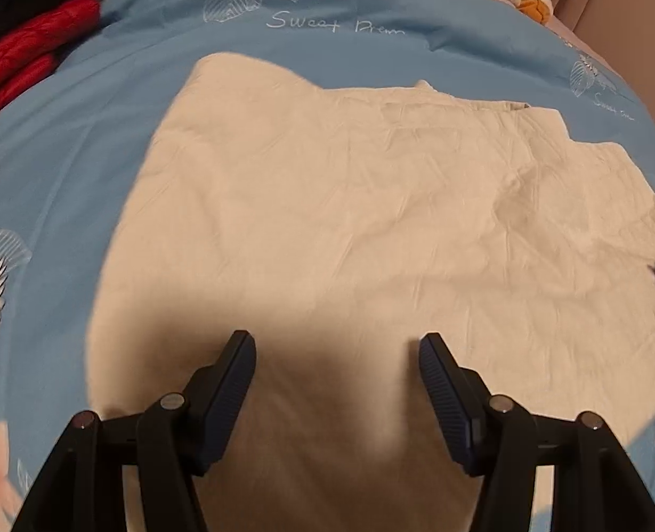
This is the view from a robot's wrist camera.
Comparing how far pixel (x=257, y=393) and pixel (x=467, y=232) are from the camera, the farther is pixel (x=467, y=232).
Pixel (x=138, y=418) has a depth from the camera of 0.074 meters.
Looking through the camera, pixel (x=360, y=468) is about 0.108 meters away.
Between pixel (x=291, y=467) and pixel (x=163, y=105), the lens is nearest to pixel (x=291, y=467).
